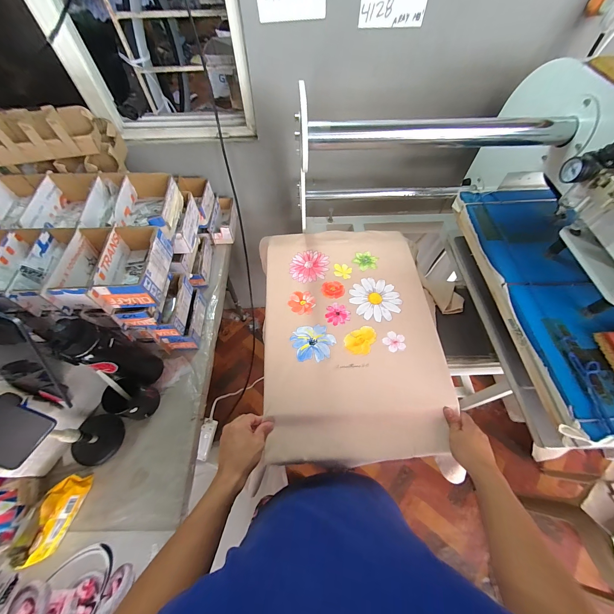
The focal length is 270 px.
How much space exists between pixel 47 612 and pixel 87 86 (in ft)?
3.854

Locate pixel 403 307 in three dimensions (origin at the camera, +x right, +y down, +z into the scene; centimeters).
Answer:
(24.4, 0.1, 67.5)

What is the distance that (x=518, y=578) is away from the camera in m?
0.320

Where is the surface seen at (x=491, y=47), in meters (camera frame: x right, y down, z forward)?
(0.494, -0.691, 0.717)

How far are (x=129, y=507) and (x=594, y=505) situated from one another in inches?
51.11

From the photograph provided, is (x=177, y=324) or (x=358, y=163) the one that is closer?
(x=177, y=324)

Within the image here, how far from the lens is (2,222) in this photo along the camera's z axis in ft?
2.120

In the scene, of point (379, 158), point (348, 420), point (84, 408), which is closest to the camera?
point (348, 420)

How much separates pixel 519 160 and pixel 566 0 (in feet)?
1.094

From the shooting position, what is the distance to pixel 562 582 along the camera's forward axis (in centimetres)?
30.3

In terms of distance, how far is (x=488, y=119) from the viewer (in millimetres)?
639

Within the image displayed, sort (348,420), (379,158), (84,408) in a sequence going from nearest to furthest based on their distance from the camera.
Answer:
(348,420) < (84,408) < (379,158)

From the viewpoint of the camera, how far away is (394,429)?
0.549m

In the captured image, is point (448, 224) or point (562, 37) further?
point (448, 224)

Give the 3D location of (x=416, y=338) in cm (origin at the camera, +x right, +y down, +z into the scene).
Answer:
(25.7, 7.5, 62.7)

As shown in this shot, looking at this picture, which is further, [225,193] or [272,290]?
[225,193]

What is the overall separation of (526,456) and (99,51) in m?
2.355

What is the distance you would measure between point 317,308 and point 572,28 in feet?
3.099

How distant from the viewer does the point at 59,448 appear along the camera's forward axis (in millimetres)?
607

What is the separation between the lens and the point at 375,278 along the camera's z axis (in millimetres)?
724

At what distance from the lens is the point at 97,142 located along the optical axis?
2.202 ft

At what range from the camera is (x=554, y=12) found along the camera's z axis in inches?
25.00

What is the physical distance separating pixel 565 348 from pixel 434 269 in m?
0.944
